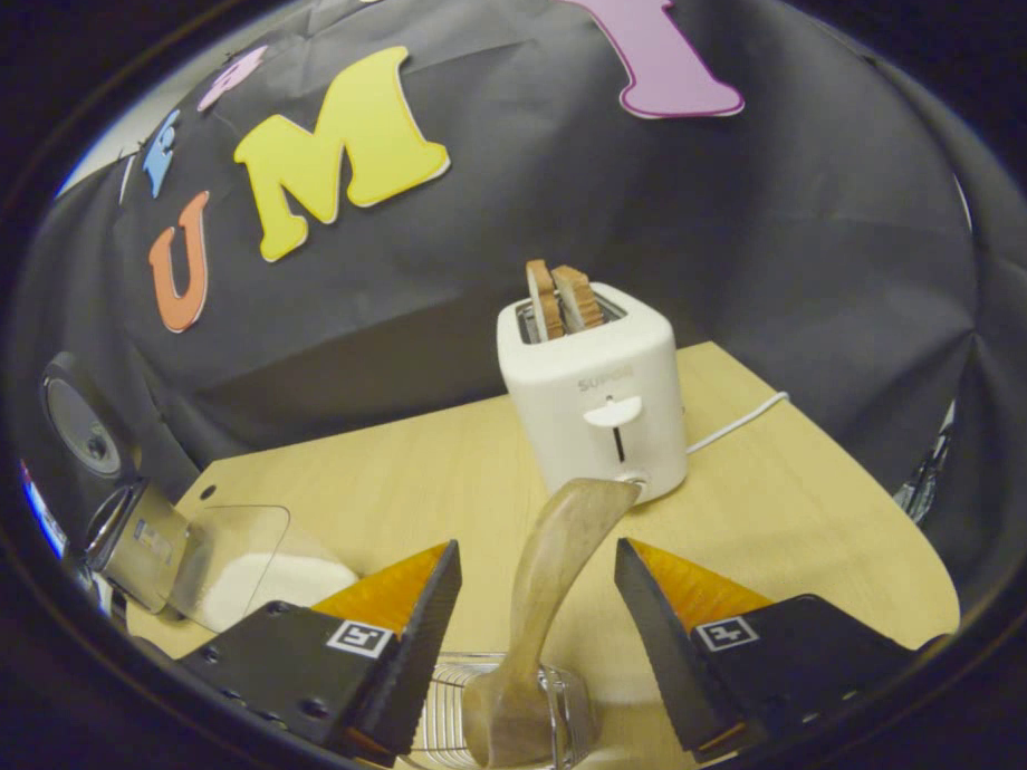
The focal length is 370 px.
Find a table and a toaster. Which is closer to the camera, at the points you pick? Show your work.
Table: at (803, 533), depth: about 20.6 cm
Toaster: at (596, 395), depth: about 23.9 cm
Comparison: 20.6 < 23.9
Closer to the camera: table
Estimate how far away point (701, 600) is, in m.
0.086
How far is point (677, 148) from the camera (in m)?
0.281
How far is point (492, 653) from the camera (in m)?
0.204
